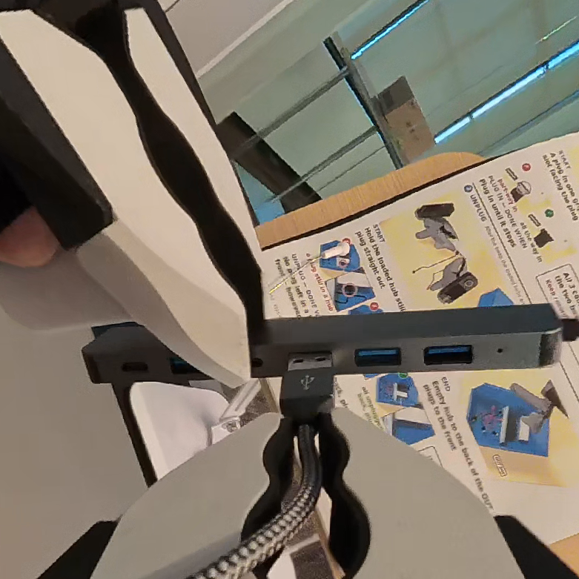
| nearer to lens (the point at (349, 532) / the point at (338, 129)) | The point at (349, 532) |
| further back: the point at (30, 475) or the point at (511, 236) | The point at (511, 236) |
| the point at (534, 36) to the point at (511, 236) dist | 529.9 cm |
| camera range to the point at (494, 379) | 42.8 cm |
